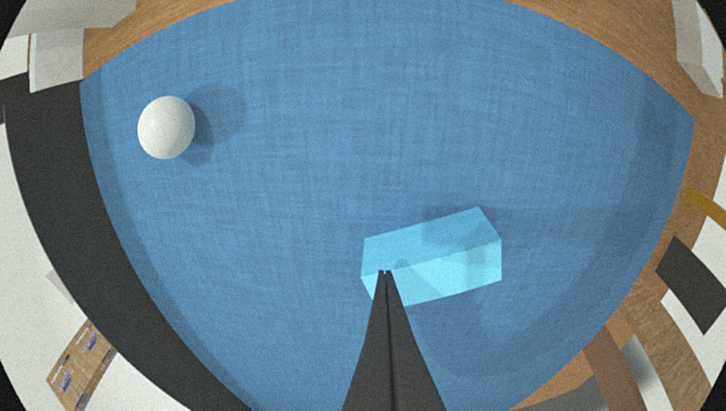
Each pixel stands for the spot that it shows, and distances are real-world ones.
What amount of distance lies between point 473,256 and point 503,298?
0.157 m

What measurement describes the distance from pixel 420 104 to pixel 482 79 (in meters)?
0.055

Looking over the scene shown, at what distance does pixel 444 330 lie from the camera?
292 millimetres

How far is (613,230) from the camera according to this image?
0.206 m

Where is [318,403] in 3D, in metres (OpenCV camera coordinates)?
(-0.119, 0.523, 0.491)

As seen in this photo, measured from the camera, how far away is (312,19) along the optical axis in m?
0.144

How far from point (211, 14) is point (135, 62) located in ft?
0.386

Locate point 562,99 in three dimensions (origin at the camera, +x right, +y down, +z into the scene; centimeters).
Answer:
(17.7, -9.3, 15.2)

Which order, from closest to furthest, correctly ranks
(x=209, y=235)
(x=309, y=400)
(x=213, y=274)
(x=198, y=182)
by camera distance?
1. (x=198, y=182)
2. (x=209, y=235)
3. (x=213, y=274)
4. (x=309, y=400)

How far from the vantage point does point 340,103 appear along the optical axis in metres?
0.174

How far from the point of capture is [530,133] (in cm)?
17.0

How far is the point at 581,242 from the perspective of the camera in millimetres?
217

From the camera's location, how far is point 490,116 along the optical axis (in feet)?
0.554

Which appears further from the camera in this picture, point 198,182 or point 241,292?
point 241,292

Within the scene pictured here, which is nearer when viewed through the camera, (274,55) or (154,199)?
(274,55)

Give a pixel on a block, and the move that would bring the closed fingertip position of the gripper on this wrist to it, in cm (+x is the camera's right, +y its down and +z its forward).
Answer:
(436, 257), offset (4.1, -0.5, 3.3)

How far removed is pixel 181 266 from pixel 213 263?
0.247ft

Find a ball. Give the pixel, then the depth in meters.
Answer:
(166, 127), 0.140 meters

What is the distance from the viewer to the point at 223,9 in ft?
0.446
